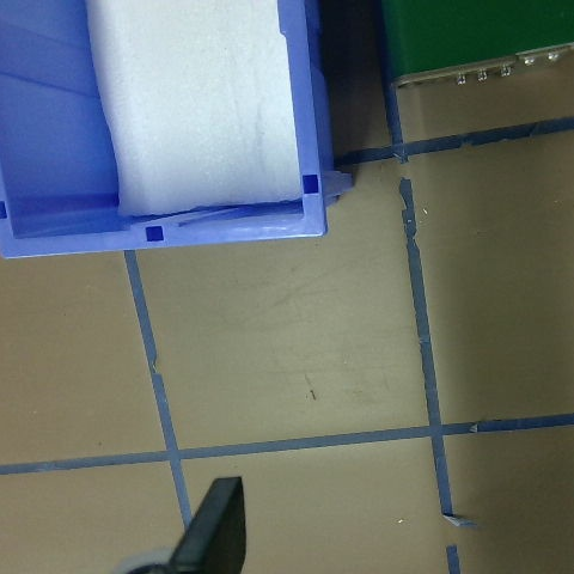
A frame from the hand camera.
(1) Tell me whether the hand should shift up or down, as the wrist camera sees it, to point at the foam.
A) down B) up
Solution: B
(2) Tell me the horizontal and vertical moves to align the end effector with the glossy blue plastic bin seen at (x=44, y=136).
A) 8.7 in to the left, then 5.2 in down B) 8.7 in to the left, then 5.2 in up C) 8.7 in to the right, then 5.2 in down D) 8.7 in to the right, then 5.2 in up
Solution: B
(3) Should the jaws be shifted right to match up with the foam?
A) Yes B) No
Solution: B
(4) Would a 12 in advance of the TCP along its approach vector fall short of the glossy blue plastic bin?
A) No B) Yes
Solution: A
